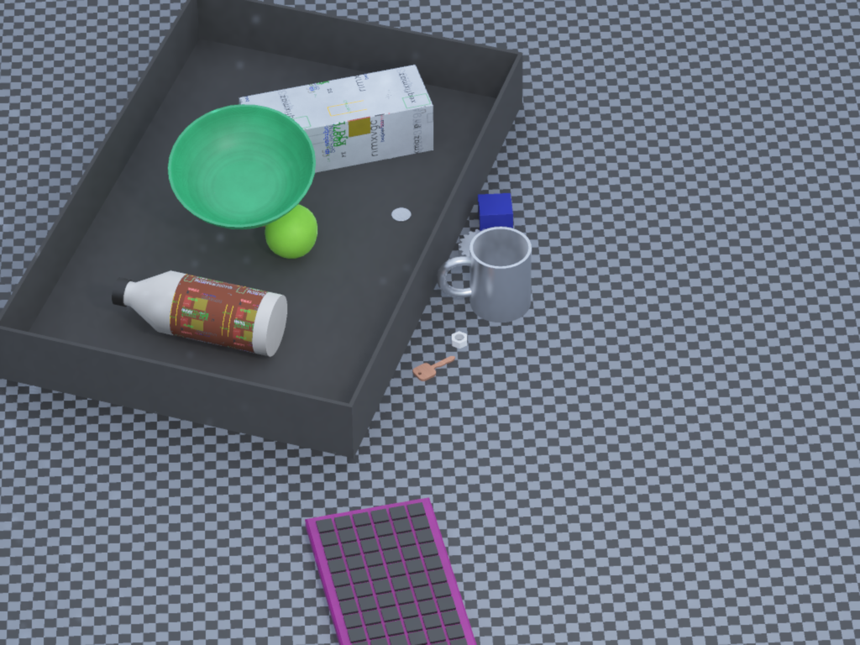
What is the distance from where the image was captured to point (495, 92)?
4230 millimetres

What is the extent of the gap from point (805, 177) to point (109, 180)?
78.2 centimetres

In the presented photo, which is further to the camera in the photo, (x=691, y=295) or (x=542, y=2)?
(x=542, y=2)

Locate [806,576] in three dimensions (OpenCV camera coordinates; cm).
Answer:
(37.9, 25.5, 369.4)

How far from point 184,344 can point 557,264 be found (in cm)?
42.2

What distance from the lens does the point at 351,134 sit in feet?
13.52

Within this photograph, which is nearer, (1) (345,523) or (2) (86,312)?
(1) (345,523)

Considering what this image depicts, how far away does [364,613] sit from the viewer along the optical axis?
3.64 metres

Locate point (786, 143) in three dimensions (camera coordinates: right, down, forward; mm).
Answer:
(405, -204, 4177)

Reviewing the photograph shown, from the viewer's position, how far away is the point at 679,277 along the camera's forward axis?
4.02 metres

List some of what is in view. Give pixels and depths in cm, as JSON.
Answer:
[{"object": "mug", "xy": [495, 275], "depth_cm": 392.0}, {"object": "coin", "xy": [401, 215], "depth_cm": 408.7}]

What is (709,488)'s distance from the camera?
3784 mm

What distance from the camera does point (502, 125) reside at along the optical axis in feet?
13.65

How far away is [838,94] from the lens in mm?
4238

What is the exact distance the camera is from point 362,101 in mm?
4129

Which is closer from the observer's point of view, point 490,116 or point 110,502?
point 110,502

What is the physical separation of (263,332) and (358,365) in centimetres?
11.1

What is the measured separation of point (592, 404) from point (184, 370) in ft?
1.42
